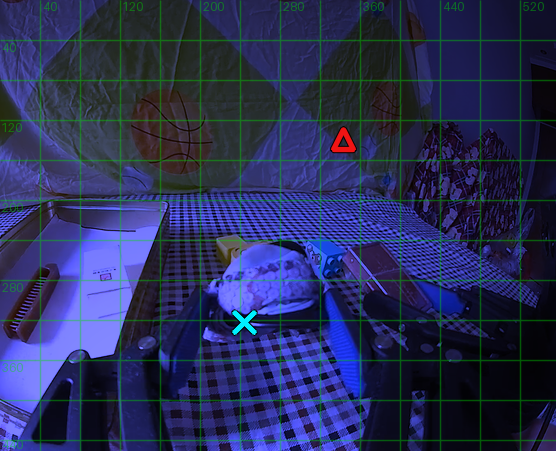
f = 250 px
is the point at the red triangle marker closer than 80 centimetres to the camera yes
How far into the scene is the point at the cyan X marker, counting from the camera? 10.1 centimetres
